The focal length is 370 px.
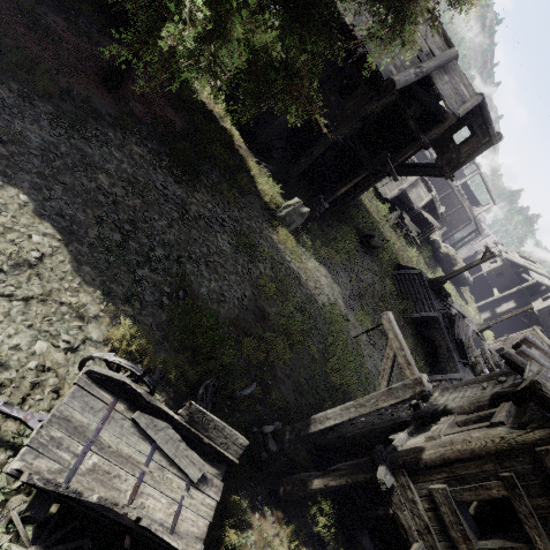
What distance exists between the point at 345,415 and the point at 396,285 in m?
19.9

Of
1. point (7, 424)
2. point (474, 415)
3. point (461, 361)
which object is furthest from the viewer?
point (461, 361)

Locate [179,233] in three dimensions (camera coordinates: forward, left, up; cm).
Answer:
(1055, 261, 115)

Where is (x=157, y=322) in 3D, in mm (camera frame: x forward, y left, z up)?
(8228, 2510, -1030)

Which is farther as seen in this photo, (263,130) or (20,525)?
(263,130)

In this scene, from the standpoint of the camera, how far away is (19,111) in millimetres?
8510

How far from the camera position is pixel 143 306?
26.9 feet

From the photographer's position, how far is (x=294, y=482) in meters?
7.90

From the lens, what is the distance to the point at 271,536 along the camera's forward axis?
7539mm

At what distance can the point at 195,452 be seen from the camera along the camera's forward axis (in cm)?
632

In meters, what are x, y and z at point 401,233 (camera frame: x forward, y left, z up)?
(33.41, -11.86, 3.84)

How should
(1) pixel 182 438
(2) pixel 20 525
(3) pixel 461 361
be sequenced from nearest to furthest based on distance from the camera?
(2) pixel 20 525 < (1) pixel 182 438 < (3) pixel 461 361

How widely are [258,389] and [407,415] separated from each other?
148 inches

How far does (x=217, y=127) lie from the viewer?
596 inches

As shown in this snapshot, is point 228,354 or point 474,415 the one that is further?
point 228,354

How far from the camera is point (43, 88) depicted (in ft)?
30.1

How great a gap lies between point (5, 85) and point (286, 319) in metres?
8.97

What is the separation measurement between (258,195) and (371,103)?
6.22 metres

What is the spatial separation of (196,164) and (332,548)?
39.5 ft

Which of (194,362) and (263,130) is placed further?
(263,130)

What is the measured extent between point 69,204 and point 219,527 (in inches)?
276

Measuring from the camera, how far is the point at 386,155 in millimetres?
15777

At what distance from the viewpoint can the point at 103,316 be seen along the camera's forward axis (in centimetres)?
730
